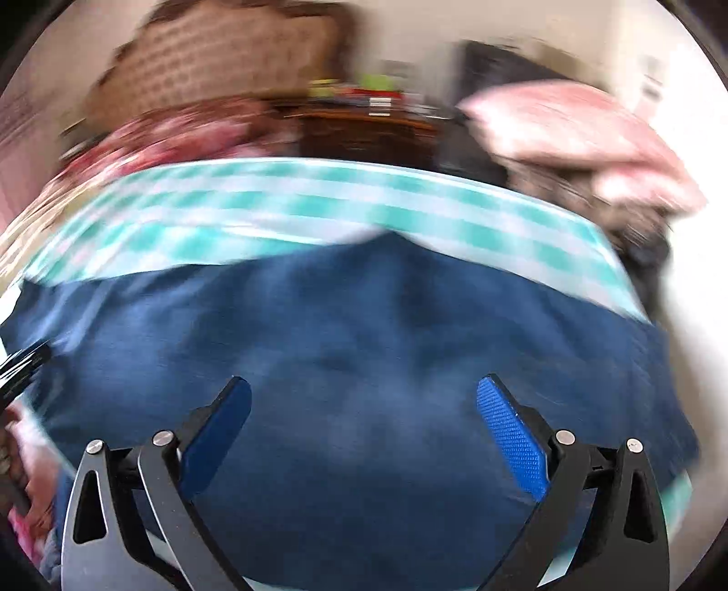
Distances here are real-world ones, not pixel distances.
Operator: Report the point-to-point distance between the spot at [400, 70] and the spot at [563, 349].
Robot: roughly 1.425 meters
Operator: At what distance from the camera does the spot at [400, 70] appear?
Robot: About 1.014 meters.
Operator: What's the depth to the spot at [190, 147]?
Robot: 0.710 meters or so.
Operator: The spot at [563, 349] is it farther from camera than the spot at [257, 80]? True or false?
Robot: false
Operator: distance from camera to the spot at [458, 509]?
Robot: 0.129 meters or so.
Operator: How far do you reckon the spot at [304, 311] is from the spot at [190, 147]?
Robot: It's about 0.906 meters.
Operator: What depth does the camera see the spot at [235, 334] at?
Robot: Approximately 0.203 meters.
